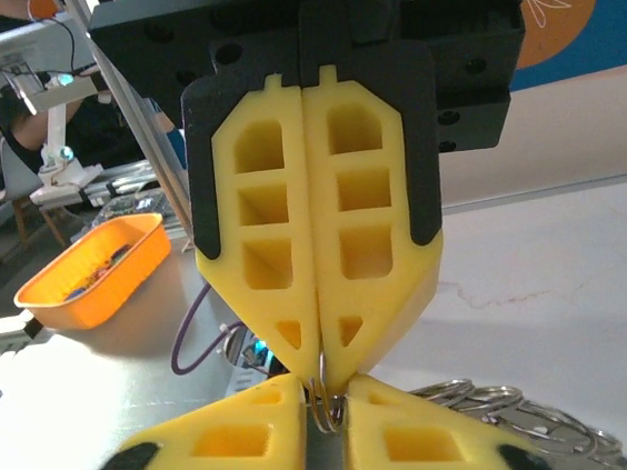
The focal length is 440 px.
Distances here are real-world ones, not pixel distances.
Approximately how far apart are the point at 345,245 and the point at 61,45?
884mm

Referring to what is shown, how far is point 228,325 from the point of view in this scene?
0.579 meters

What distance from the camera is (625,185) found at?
23.26 inches

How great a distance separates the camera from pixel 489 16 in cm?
10.7

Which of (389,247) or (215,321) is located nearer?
(389,247)

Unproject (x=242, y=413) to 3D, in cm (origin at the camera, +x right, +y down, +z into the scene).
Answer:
(-1.2, 3.0, 7.3)

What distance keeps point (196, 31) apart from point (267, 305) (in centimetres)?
6.4

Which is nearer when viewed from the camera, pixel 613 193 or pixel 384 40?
pixel 384 40

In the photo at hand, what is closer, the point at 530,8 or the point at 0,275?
the point at 530,8

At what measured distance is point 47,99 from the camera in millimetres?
779

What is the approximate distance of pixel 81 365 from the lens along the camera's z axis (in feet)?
1.961

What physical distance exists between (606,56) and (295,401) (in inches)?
28.66

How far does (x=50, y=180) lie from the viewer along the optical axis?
4.005ft

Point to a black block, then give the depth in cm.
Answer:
(335, 30), 8.7 cm

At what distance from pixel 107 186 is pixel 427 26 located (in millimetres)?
1249

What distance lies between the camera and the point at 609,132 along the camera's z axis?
663 millimetres

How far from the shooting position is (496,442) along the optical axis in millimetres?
64

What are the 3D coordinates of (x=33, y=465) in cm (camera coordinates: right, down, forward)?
(-30.4, 25.0, 47.2)
